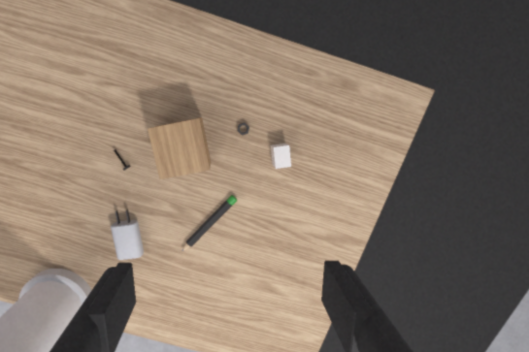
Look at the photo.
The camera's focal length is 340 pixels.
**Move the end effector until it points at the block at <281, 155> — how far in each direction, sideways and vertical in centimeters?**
right by 6.1 cm, up by 1.3 cm

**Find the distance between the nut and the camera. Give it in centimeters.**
~39.3 cm

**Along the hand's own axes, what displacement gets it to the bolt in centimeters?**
left by 12.3 cm, up by 0.5 cm, forward by 26.5 cm

